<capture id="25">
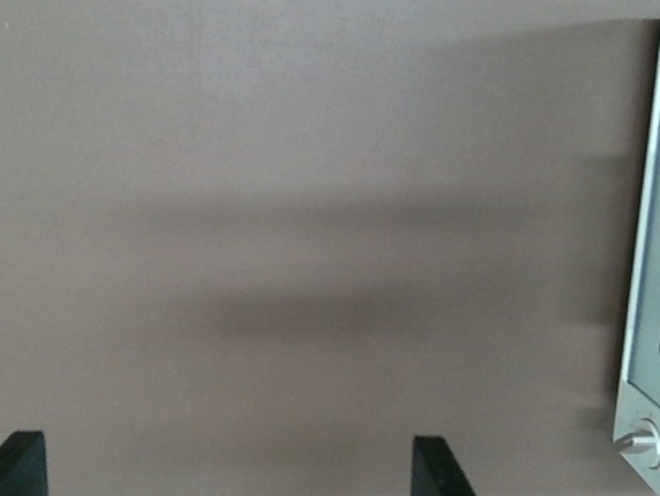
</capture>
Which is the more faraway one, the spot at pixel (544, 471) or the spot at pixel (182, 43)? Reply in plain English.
The more distant is the spot at pixel (544, 471).
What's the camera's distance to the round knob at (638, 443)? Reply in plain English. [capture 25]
0.509 m.
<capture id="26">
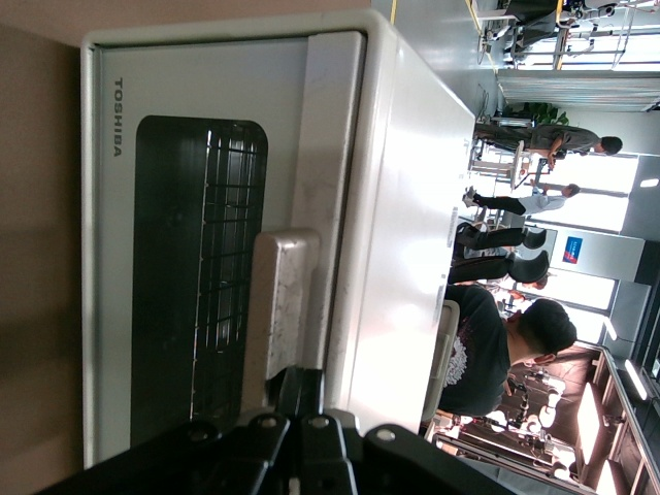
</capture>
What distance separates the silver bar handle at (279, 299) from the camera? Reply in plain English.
The silver bar handle at (279, 299) sits about 0.141 m away.
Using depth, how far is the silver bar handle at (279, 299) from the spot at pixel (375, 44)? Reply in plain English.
About 0.098 m.
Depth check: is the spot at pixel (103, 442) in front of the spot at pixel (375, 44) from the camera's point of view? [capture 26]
No
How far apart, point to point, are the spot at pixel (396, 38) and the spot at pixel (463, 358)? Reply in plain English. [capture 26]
Straight line: 1.421 m.
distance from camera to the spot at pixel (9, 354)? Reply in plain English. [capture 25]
Depth: 0.546 m.
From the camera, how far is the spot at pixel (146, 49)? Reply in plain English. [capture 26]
About 0.200 m.
